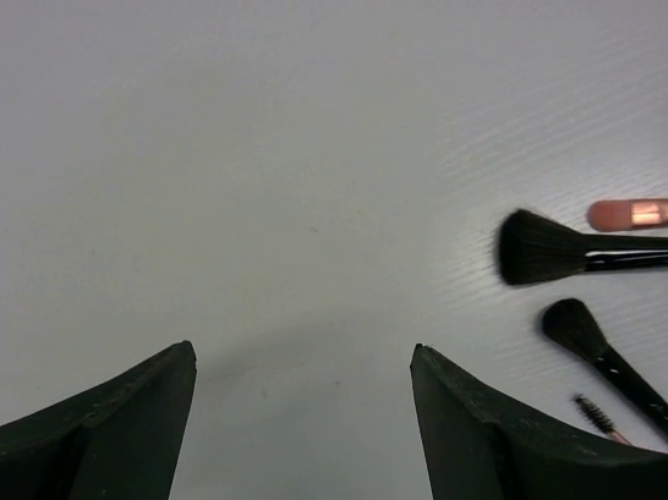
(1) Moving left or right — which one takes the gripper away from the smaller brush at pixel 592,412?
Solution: Left
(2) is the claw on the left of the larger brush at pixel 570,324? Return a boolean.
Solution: True
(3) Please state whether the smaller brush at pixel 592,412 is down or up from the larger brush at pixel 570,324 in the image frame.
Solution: Down
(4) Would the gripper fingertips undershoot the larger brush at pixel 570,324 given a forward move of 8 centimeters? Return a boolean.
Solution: False
